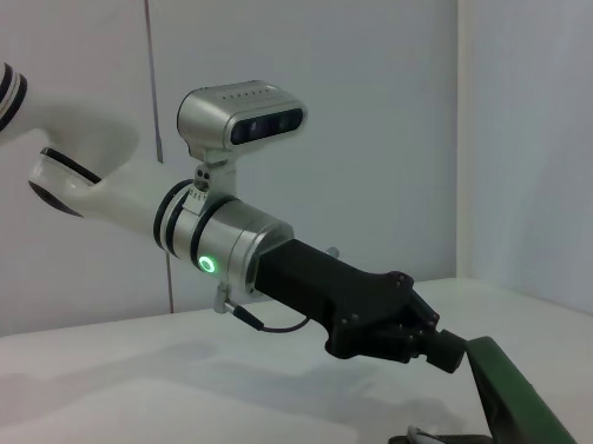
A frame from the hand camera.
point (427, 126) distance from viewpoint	97.1 cm
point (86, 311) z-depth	83.7 cm
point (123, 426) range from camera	54.2 cm
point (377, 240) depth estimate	96.9 cm
